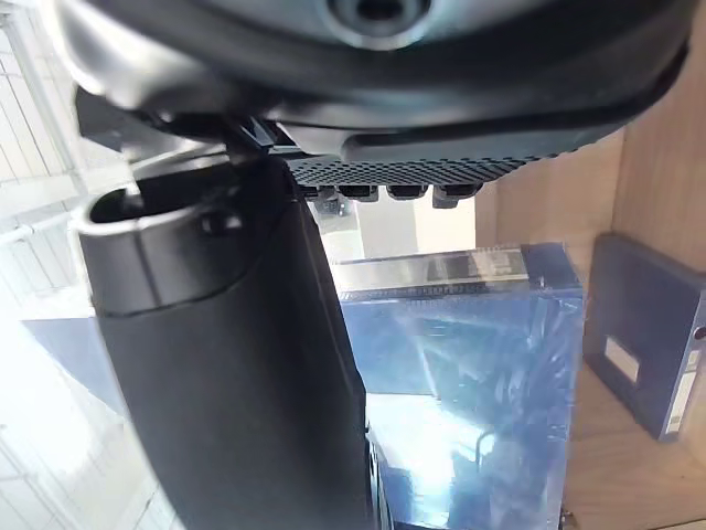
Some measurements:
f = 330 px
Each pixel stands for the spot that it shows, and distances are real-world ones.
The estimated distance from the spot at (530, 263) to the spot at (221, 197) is 10 cm.
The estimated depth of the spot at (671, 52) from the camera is 5 cm.
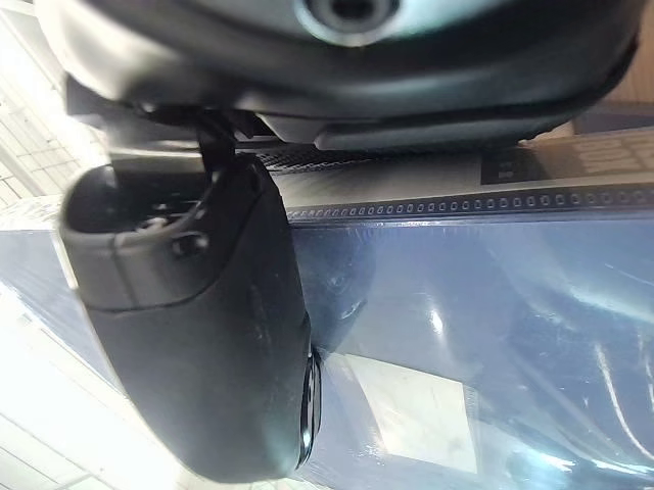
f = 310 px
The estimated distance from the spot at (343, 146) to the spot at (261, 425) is 7 cm.
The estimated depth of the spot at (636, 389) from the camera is 8 cm.
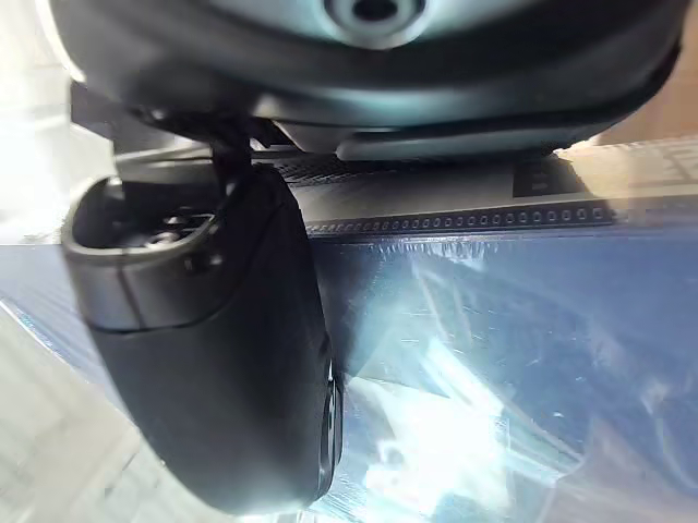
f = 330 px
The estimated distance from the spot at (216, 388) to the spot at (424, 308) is 5 cm.
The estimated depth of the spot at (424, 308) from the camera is 8 cm.
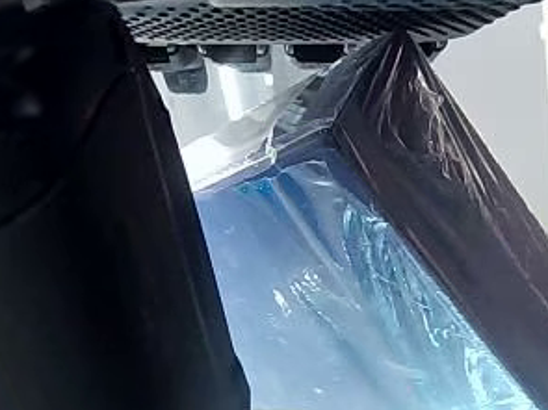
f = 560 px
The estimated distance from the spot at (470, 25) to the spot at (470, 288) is 5 cm.
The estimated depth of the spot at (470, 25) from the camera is 10 cm.
